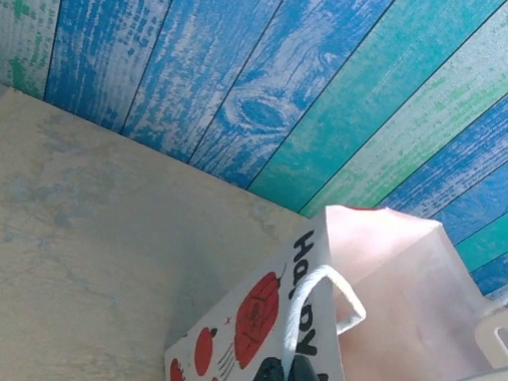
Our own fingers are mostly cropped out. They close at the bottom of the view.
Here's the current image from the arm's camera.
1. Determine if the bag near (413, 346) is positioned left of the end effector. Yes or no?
no
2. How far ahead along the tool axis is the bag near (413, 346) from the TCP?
0.140 metres from the fingertips.
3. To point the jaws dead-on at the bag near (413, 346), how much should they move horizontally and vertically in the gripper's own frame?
It's 0.090 metres right and 0.117 metres down.
